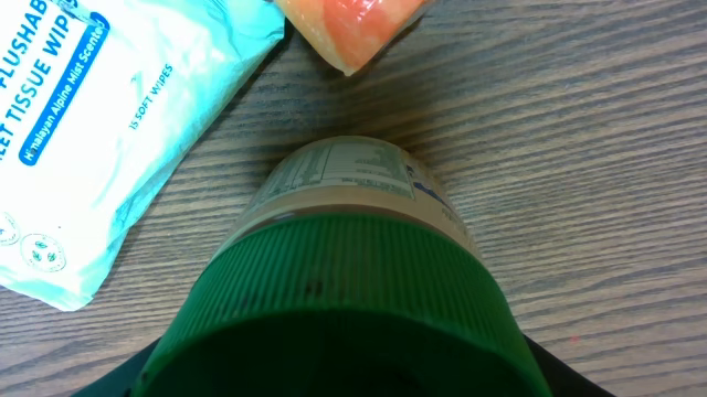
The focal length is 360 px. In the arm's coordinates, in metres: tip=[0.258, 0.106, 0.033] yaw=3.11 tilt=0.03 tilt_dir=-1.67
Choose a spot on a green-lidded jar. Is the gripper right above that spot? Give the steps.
Green-lidded jar: at (347, 304)
Where the gripper would land: (350, 243)
Error right in the image ≈ 0.000 m
Error up in the image ≈ 0.037 m (as if seen from straight overhead; perspective puts the point's pixel below the landing spot)
Image right, in the arm's axes = (cos(yaw), sin(yaw)) = (cos(3.11), sin(3.11)) = (-1.000, 0.032)
Image up, in the arm's axes = (-sin(yaw), cos(yaw)) = (-0.032, -1.000)
Move = error right * image right + error up * image up = 0.000 * (-1.000, 0.032) + 0.037 * (-0.032, -1.000) = (-0.001, -0.037) m
Goal = tip + move = (0.258, 0.106) + (-0.001, -0.037) = (0.257, 0.069) m
Distance to move = sqrt((-0.001)^2 + (-0.037)^2) = 0.037 m
Lined up (within 0.02 m)? 0.037 >= 0.02, so no
